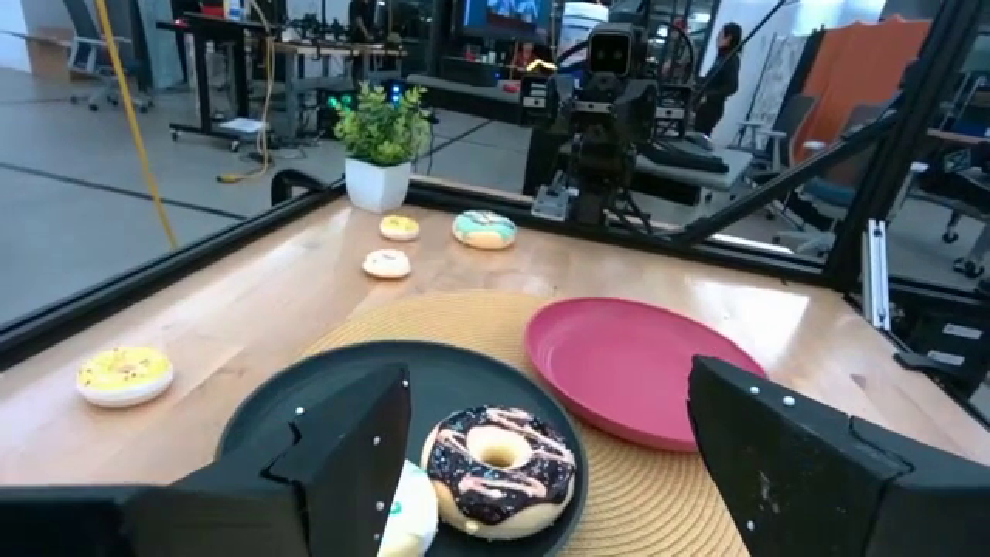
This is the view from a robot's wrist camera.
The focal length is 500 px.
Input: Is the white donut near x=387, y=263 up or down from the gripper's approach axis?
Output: down
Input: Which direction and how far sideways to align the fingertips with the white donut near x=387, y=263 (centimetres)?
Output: 12.8 centimetres left
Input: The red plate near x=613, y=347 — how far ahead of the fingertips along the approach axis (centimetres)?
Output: 30.2 centimetres
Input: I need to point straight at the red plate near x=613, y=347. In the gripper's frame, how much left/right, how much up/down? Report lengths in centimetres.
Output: 9.0 centimetres right, 14.9 centimetres down
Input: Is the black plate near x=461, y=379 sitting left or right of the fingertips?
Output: left
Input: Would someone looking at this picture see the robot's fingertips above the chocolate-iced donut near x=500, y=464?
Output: yes
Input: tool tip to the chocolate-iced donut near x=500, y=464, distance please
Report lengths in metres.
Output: 0.180 metres
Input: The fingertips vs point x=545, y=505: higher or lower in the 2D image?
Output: higher
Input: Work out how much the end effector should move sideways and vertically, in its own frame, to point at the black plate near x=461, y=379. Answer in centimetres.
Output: 3.7 centimetres left, 13.0 centimetres down
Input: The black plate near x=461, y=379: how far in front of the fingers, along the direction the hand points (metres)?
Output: 0.214 metres
